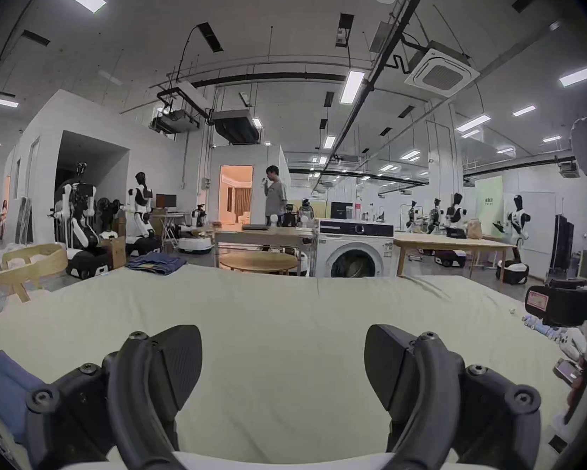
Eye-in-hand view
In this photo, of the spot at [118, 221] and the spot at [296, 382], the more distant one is the spot at [118, 221].
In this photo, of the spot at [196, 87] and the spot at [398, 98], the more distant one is the spot at [398, 98].
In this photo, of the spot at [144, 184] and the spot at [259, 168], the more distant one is the spot at [259, 168].
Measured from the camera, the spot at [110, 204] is three hundred two centimetres away.
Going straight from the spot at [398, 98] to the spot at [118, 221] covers nine hundred twenty-six centimetres.
